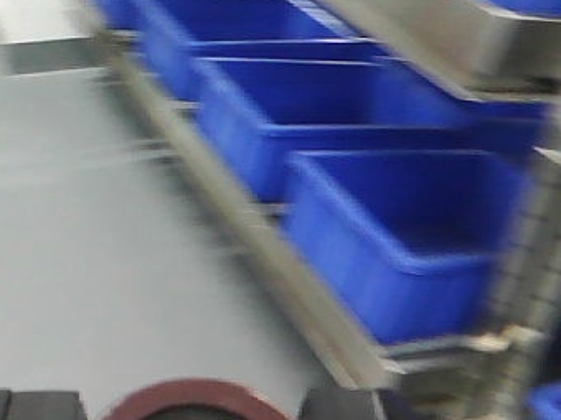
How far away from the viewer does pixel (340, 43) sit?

Maybe 1.983 meters.

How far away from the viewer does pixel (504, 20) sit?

Maybe 0.950 meters.

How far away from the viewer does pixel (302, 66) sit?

Maybe 1.872 meters.

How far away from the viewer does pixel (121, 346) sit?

Maybe 1.671 meters.

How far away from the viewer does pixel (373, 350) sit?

Maybe 1.282 meters.

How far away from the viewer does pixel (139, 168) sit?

Maybe 2.231 meters.

